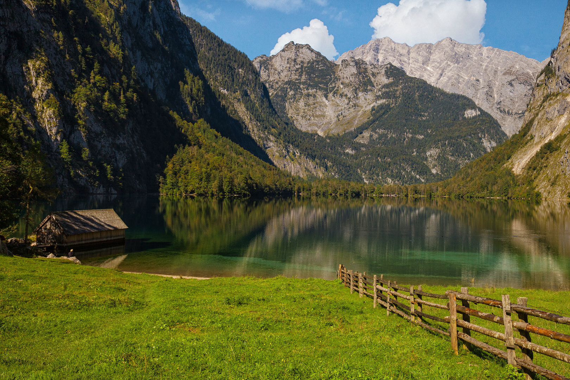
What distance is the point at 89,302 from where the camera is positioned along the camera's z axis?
61.2ft

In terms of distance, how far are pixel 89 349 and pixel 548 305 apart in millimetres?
29235

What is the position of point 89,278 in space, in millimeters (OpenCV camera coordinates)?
(-15337, 6904, 25391)

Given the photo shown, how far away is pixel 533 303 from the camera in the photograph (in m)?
24.2

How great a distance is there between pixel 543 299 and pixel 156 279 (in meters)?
34.2

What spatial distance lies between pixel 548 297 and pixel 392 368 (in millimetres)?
24377

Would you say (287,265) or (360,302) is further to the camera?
(287,265)

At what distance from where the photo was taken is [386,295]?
2133 centimetres

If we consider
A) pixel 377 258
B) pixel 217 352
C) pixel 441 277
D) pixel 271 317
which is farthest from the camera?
pixel 377 258

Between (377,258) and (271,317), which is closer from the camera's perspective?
(271,317)

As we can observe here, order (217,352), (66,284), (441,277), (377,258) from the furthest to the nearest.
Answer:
(377,258), (441,277), (66,284), (217,352)

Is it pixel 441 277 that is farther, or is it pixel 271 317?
pixel 441 277

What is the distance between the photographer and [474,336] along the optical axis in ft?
50.8

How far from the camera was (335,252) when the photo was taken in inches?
2362

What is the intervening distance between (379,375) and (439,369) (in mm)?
2186

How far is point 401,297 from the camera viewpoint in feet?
64.5

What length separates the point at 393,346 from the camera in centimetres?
1334

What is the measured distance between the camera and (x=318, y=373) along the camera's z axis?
1068 cm

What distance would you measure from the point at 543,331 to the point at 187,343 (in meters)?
12.2

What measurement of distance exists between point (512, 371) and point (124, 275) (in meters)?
31.2

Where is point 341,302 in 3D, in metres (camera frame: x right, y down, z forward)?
(3.66, 7.28, 21.00)

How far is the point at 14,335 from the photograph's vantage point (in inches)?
514

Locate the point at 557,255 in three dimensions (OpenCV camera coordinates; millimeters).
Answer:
(47979, 11538, 57000)
